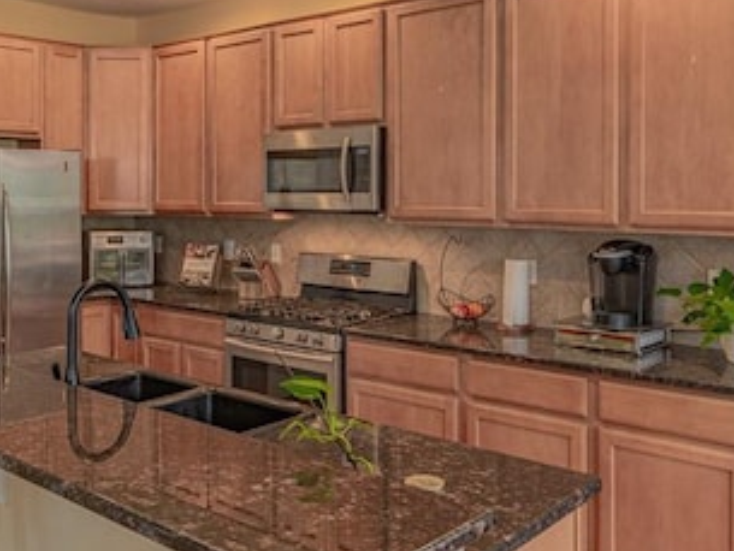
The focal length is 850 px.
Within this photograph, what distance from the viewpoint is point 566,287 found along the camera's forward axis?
3794mm

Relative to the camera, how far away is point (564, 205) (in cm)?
342

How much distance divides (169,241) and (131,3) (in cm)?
155

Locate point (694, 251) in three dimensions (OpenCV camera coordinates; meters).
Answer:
(1.27, -0.10, 3.44)

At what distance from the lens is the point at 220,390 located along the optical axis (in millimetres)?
2266

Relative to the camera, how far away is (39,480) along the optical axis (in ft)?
4.74

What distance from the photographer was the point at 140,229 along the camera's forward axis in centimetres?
557

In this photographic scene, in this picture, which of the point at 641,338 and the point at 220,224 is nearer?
the point at 641,338

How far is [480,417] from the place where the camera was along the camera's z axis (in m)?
3.38

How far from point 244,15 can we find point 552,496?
3995 millimetres

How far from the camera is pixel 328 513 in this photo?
1300 millimetres

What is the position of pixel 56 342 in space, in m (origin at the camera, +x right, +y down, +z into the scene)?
(-1.67, 0.36, 4.45)

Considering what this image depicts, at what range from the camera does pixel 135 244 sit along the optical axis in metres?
5.10

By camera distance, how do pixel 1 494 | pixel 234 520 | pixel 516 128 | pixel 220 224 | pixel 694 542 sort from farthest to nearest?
pixel 220 224 > pixel 516 128 > pixel 694 542 > pixel 1 494 > pixel 234 520

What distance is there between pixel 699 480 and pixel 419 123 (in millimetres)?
1825

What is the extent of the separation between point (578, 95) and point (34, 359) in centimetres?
223

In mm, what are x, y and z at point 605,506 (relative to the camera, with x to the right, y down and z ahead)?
(831, 807, 3154)

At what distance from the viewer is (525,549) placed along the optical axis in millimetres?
1679

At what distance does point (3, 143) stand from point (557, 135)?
324 cm

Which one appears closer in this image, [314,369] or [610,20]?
[610,20]

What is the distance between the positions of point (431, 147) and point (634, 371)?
1339 millimetres

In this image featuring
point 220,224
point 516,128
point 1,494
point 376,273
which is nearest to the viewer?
point 1,494

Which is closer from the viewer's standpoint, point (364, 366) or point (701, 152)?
point (701, 152)
